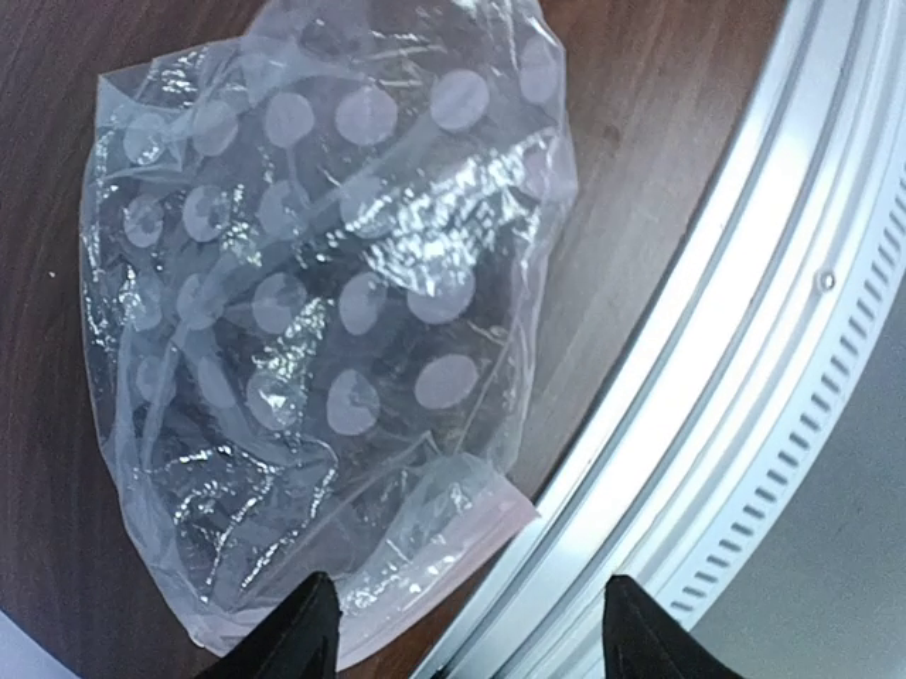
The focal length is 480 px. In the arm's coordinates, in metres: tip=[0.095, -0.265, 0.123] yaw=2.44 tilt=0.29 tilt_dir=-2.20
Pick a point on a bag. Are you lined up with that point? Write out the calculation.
Bag: pixel (331, 191)
Spot straight below the gripper: (476, 440)
Error right in the image ≈ -0.061 m
Error up in the image ≈ 0.108 m
Image right, in the arm's axes = (cos(yaw), sin(yaw)) = (cos(2.44), sin(2.44)) = (-0.764, 0.645)
Image up, in the arm's axes = (-sin(yaw), cos(yaw)) = (-0.645, -0.764)
Move = error right * image right + error up * image up = -0.061 * (-0.764, 0.645) + 0.108 * (-0.645, -0.764) = (-0.023, -0.122) m
Goal = tip + move = (0.095, -0.265) + (-0.023, -0.122) = (0.072, -0.387) m
Length of the move = sqrt((-0.023)^2 + (-0.122)^2) = 0.124 m
Lined up (within 0.02 m)? 0.124 >= 0.02, so no
